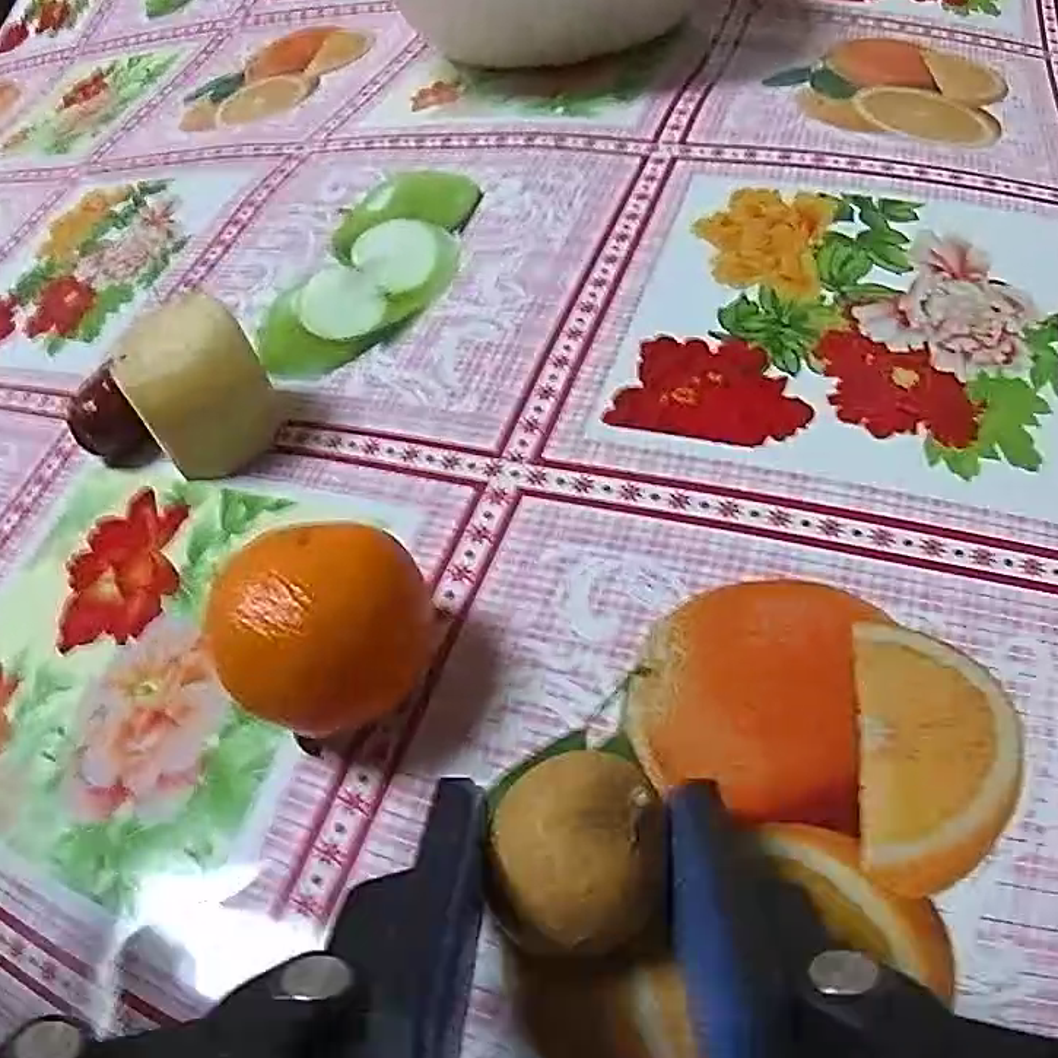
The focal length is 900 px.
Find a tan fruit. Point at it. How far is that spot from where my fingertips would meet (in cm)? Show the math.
Where the fingertips would meet: at (577, 823), depth ≈ 12.9 cm
Tan fruit: at (574, 832), depth ≈ 11.1 cm
Ahead = object depth - fingertip depth = 11.1 - 12.9 = -1.8 cm
Right of the fingertips ≈ -0.1 cm
Down from the fingertips ≈ -0.4 cm
Straight-line distance = √(ahead² + right² + down²) = √((-1.8)² + (-0.1)² + (-0.4)²) = 1.8 cm
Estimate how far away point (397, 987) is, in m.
0.080
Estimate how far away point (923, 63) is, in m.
0.260
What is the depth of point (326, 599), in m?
0.128
